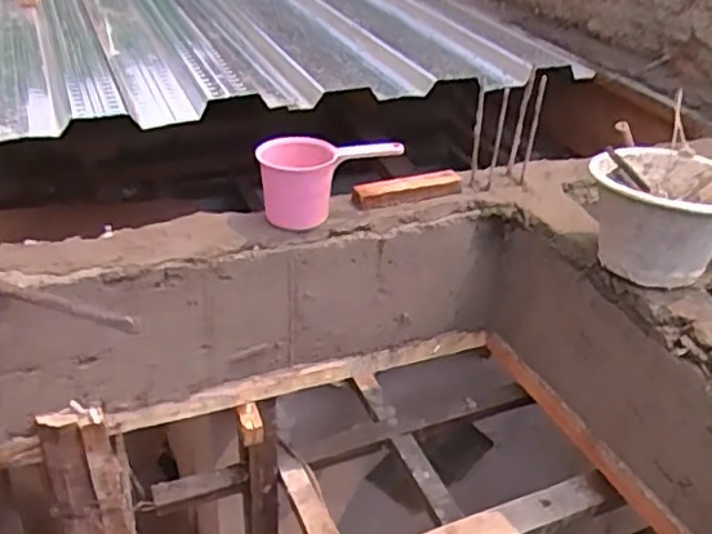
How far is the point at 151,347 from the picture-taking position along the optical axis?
1.270 metres

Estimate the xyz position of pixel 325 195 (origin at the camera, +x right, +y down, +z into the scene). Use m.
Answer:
(-0.055, -0.128, 1.289)

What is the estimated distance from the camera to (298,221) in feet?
4.293

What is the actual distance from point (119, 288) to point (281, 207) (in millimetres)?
315

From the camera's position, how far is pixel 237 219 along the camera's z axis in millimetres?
1332

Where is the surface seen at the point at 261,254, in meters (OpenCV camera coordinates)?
(-0.170, -0.022, 1.288)

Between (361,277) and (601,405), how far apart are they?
0.500 m

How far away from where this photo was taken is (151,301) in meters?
1.238

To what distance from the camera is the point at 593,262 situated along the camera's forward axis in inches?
48.21

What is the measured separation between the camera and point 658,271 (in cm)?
112.9

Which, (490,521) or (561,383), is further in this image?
(561,383)

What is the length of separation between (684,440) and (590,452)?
238mm

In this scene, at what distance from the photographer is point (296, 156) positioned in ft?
4.335

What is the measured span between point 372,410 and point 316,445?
7.35 inches

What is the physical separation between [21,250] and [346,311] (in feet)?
1.947

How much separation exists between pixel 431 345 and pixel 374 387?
0.370 meters

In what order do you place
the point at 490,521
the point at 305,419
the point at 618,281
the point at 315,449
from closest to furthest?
1. the point at 618,281
2. the point at 490,521
3. the point at 315,449
4. the point at 305,419

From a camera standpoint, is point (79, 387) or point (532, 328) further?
point (532, 328)

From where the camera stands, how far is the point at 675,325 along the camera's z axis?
112.2 cm

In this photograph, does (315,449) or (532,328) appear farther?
(315,449)

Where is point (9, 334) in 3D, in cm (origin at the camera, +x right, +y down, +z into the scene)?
(-53.3, 10.4, 109.8)

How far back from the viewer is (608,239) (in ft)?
3.808

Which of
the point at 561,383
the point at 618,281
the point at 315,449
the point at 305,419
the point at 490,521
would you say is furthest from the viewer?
the point at 305,419
